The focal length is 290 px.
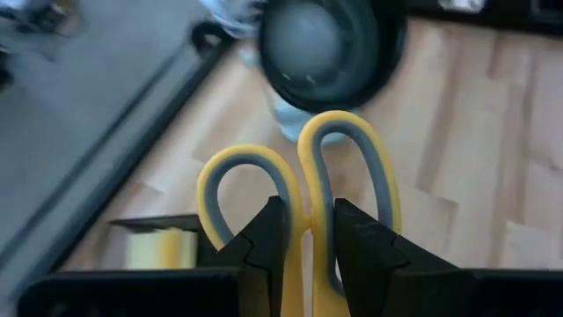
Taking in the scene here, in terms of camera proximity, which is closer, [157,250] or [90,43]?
[157,250]

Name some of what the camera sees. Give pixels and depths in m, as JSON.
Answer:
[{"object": "scissors", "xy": [314, 172], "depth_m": 0.101}]

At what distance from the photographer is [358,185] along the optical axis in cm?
30.5

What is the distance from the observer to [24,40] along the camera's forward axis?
6.274ft

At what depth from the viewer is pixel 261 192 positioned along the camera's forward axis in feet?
1.03

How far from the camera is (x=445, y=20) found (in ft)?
1.30

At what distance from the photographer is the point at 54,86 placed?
5.477ft

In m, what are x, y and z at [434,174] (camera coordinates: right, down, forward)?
(0.157, 0.014, 0.297)

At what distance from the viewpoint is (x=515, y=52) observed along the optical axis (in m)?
0.35

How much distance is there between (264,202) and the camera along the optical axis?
30.9 cm

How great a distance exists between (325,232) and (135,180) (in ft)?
1.08

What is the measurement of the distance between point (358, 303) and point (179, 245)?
0.24m

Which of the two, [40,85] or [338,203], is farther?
[40,85]

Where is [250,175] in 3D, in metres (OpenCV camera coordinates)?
(-0.038, 0.017, 0.327)

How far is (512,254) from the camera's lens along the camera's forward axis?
0.25 metres

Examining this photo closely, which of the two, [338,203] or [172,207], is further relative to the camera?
[172,207]

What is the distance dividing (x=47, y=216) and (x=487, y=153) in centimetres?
166.0

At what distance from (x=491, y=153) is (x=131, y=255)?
387 millimetres
